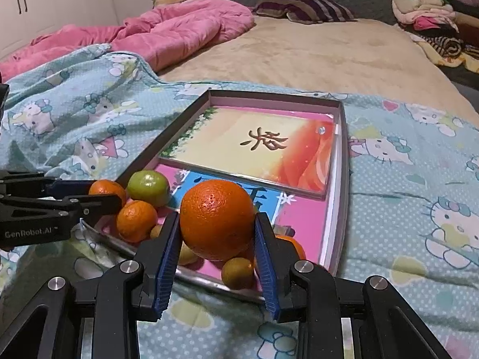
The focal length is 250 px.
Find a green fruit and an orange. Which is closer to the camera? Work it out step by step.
Green fruit: at (148, 185), depth: about 23.9 cm
Orange: at (216, 210), depth: about 10.5 cm
Compare the depths: 10.5 < 23.9
Closer to the camera: orange
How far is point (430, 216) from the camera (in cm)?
17.9
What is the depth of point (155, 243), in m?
0.091
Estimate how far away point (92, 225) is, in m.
0.220
